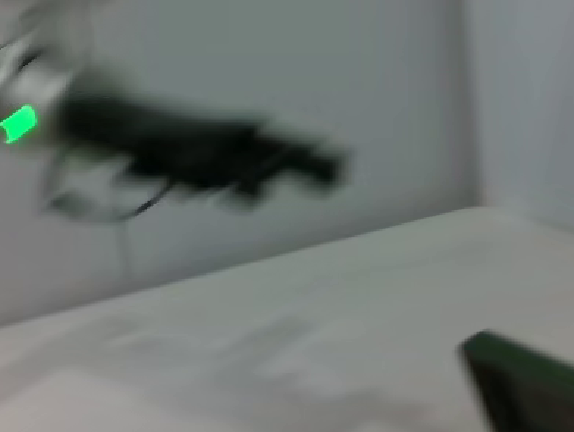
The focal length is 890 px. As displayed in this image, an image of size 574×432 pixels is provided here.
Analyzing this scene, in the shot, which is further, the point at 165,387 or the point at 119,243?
the point at 119,243

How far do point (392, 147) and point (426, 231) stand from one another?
0.298 ft

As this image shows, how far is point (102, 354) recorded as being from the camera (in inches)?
27.14

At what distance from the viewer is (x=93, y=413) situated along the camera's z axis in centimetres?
59.9

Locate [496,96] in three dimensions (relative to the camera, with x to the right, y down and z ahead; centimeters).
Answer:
(19.9, -11.4, 84.6)

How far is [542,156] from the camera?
2.648ft

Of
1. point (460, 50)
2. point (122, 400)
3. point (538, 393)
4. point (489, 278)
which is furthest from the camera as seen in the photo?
point (460, 50)

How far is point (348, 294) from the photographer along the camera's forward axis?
2.435 feet

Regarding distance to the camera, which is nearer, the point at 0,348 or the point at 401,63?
the point at 0,348

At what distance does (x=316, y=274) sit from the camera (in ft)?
2.624

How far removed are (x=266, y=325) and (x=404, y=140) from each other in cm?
29.0

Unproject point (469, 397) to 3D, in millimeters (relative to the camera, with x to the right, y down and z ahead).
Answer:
(110, 110, 553)

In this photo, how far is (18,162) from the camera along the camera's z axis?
2.464ft

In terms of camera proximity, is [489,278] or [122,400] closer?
[122,400]

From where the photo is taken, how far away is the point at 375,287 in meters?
0.753

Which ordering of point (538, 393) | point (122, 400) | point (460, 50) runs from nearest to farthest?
point (538, 393) → point (122, 400) → point (460, 50)

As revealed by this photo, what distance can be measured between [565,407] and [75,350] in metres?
0.432

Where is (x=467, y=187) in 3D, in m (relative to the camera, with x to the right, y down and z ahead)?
(0.189, -0.030, 0.940)

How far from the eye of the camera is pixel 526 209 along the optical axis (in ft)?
2.808

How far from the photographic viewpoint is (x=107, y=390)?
2.068 feet

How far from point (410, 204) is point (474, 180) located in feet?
0.238

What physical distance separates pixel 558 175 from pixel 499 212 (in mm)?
120

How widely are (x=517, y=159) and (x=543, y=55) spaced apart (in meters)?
0.116
